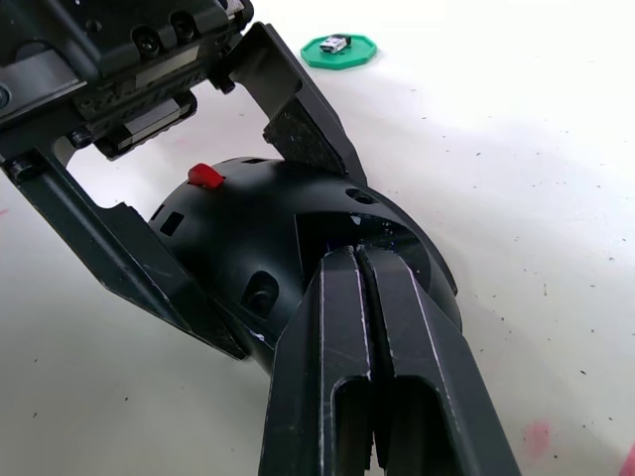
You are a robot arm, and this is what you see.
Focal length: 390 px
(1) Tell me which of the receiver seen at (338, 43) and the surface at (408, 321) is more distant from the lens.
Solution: receiver seen at (338, 43)
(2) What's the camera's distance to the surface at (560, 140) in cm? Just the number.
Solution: 18.3
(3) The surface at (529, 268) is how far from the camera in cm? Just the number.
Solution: 13.6
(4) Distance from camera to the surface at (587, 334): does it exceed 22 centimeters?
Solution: no
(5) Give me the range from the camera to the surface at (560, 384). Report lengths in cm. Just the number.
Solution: 11.0
